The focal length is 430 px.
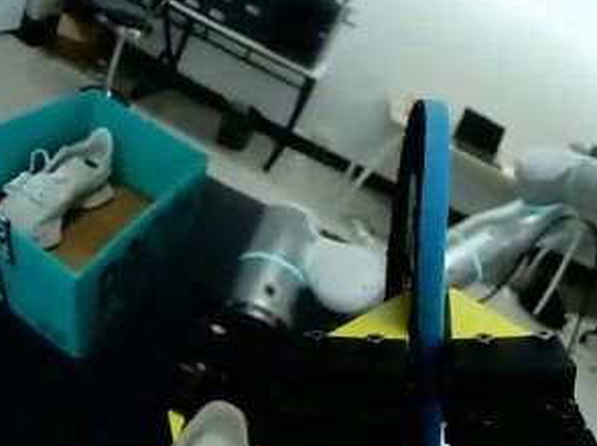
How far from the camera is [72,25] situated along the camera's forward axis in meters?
2.700

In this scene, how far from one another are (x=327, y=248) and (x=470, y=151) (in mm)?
2304

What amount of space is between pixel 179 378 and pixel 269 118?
2.908m

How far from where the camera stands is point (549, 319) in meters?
2.551

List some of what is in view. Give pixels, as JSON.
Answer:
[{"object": "insole", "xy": [429, 244]}]

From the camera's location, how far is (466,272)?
614 millimetres

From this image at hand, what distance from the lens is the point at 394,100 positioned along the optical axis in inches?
114.20

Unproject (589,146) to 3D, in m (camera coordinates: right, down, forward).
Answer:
(2.311, -0.546, 2.820)

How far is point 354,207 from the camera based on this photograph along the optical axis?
3032mm

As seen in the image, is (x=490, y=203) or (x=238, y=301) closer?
(x=238, y=301)

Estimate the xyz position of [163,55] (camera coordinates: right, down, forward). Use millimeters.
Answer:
(-1161, -1249, 3182)

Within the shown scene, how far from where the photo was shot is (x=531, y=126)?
112.49 inches

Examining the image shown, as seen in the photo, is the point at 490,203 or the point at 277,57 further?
the point at 490,203

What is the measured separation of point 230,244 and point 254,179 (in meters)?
1.990

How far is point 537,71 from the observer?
267.1cm

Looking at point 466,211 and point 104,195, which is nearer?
point 104,195

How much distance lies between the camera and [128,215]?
29.59 inches

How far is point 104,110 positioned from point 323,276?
528mm
